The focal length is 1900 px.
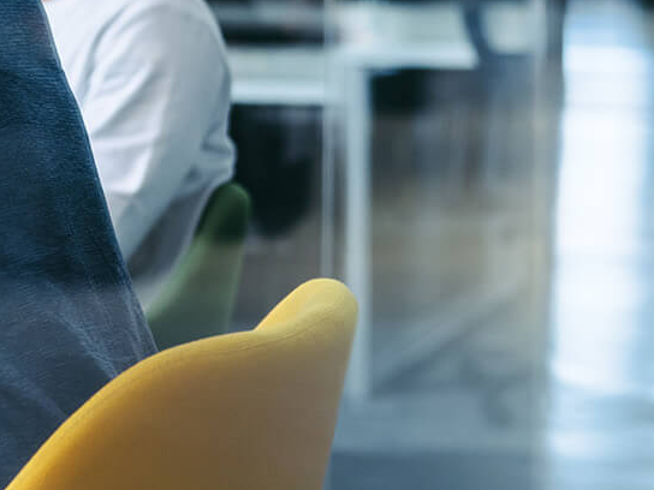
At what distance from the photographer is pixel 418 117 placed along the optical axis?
4055 mm

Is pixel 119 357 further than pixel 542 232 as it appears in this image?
No

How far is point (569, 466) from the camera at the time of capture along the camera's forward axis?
161 inches

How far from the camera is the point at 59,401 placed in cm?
140

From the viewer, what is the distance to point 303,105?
383cm

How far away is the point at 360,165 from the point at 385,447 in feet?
1.91

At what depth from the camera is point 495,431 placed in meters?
4.01

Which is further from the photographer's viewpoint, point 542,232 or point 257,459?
point 542,232

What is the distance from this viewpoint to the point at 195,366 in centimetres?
133

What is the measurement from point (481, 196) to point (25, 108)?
9.28 feet

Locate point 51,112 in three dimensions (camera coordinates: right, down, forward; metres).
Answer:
(-0.21, -0.10, 1.42)

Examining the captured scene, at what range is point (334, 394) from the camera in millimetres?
1486

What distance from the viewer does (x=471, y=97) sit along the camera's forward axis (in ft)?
13.5

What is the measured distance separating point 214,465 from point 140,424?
0.09 meters

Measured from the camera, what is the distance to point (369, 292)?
4.07 metres

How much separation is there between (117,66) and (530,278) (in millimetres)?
2474

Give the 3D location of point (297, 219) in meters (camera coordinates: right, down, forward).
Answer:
(-0.06, -0.05, 3.53)

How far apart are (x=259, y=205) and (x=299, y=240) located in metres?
0.89

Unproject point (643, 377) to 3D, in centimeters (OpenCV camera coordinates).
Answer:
(79, 33, 484)

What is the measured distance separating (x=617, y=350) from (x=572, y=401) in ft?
1.73
